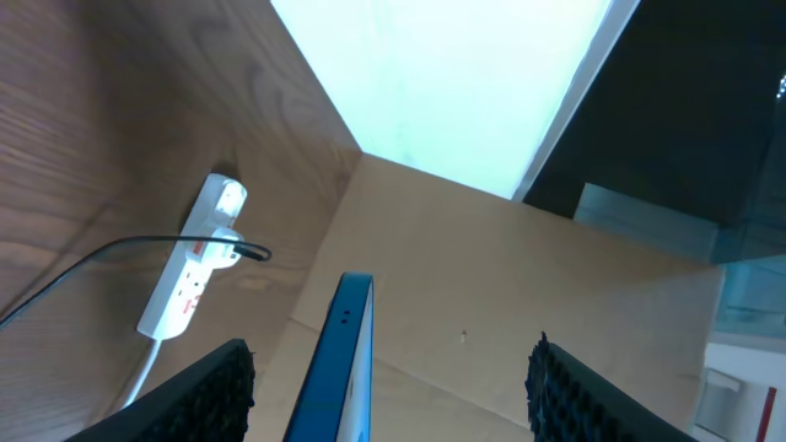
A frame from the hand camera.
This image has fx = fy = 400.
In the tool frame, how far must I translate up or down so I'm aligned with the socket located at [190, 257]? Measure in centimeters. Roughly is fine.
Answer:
down by 16 centimeters
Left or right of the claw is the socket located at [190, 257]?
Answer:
left
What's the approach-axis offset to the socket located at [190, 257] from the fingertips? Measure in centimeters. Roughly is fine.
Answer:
32 centimeters
